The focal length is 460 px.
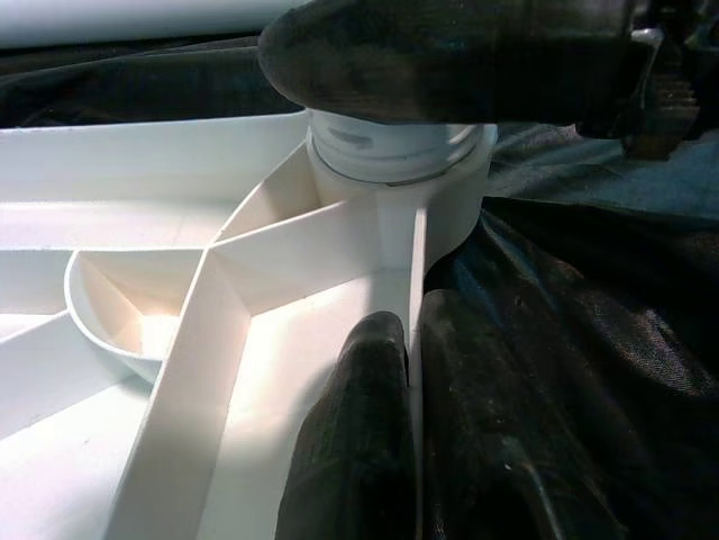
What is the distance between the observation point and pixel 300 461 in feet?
0.210

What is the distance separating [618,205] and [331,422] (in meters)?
0.114

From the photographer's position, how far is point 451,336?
0.072 metres

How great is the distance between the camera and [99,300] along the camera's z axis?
5.15 inches

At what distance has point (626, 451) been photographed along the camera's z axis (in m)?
0.093

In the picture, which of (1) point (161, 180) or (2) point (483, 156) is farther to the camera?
(1) point (161, 180)

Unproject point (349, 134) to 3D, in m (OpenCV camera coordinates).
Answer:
(-0.003, -0.033, 0.114)

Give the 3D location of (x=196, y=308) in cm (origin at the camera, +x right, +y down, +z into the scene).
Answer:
(-4.2, 1.0, 11.5)

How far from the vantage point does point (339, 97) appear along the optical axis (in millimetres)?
91

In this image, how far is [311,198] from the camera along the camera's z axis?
0.144 m

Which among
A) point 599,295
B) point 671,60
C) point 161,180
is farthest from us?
point 161,180

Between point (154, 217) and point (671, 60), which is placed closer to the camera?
point (671, 60)

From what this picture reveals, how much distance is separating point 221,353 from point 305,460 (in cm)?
6.9

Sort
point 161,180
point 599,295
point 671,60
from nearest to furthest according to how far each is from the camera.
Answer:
point 671,60
point 599,295
point 161,180

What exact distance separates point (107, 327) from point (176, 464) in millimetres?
53

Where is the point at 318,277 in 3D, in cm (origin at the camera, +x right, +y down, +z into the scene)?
(-1.4, 0.3, 13.9)

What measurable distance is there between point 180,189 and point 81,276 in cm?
6.5

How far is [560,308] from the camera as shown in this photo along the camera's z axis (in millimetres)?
114

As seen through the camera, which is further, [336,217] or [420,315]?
[336,217]

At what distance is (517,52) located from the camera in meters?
0.076

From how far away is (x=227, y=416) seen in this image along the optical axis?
4.78 inches

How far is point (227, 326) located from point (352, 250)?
1.65 inches

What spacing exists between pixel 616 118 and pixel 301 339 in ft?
0.313
